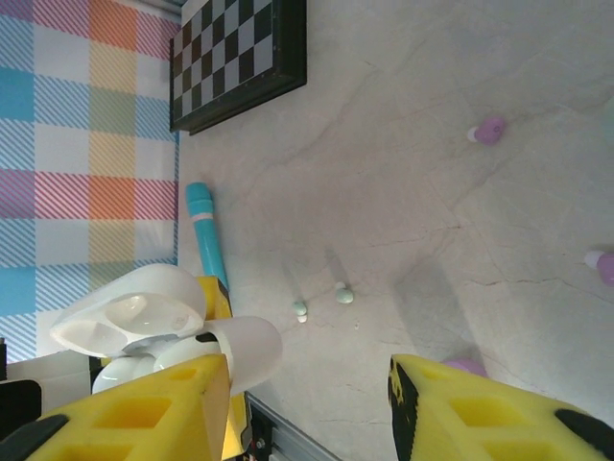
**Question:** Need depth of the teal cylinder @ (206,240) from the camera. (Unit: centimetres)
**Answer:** 64

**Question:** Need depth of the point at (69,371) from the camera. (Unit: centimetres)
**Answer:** 17

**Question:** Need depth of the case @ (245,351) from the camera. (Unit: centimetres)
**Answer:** 10

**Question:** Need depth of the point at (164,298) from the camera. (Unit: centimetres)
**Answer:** 9

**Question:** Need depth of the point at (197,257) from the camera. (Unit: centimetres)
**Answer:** 73

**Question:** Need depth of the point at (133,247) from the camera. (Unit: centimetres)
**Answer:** 80

